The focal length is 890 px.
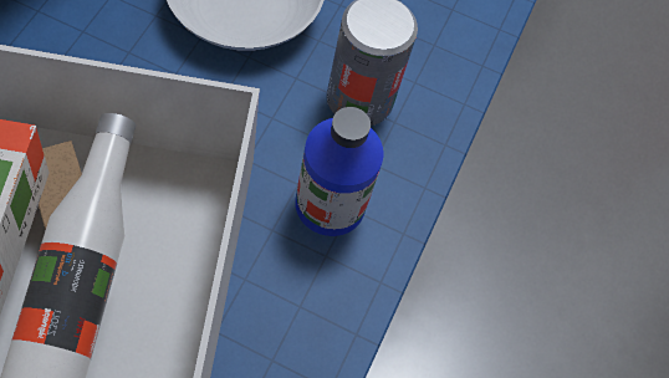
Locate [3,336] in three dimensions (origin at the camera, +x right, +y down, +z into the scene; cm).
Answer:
(-27.1, 12.1, 71.5)

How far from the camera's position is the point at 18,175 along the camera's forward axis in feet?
2.145

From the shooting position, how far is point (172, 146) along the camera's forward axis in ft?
2.650

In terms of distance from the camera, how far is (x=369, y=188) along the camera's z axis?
740 millimetres

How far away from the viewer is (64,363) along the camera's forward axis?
629 millimetres

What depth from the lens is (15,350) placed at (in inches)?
24.84

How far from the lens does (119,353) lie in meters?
0.721

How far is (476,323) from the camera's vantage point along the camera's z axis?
1.624 m

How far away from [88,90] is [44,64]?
44 mm

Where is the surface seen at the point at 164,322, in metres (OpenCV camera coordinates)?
(-0.142, 0.112, 0.738)

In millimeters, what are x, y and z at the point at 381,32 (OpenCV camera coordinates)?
(40, -133, 757)

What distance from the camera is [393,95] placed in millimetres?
823

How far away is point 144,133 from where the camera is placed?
2.605 ft
